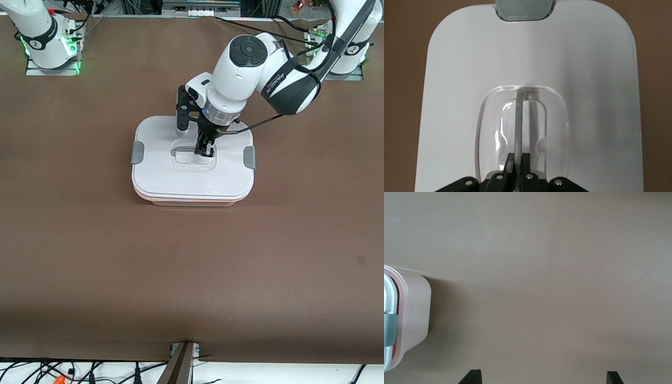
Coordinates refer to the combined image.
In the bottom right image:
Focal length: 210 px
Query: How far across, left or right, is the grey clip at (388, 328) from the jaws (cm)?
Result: Left by 34.0 cm.
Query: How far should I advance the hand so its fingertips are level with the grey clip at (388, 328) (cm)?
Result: 26.8 cm.
